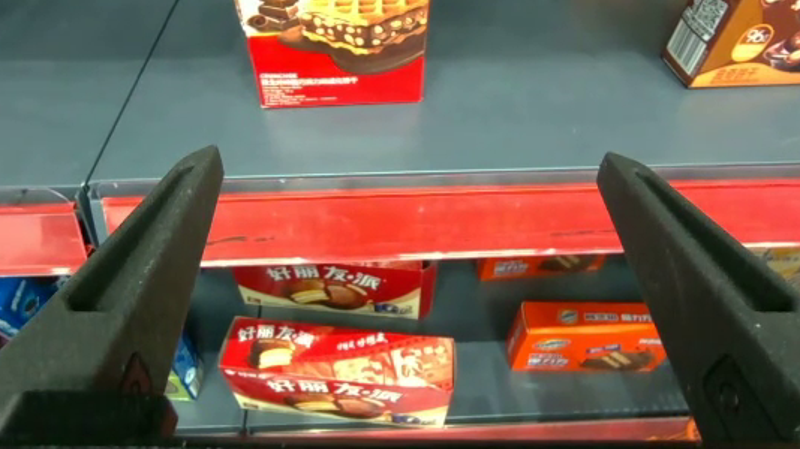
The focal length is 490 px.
Say the depth of the wafer box near <594, 337>. Give it in centimetres.
52.5 cm

From this vantage point, how far off is the cup noodle near <769, 23>? Give it in centimetres.
26.9 cm

How long would the waffle box near <343, 373> be if I held it up to a ruler? Give it in centimetres.
22.4 cm

What's the camera's distance to the waffle box near <343, 373>? Give it in centimetres.
46.5 cm

